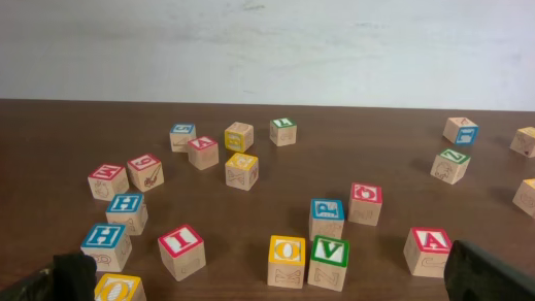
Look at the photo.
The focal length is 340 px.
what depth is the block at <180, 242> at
Close to 28.7 cm.
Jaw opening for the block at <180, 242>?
Looks like 3.7 cm.
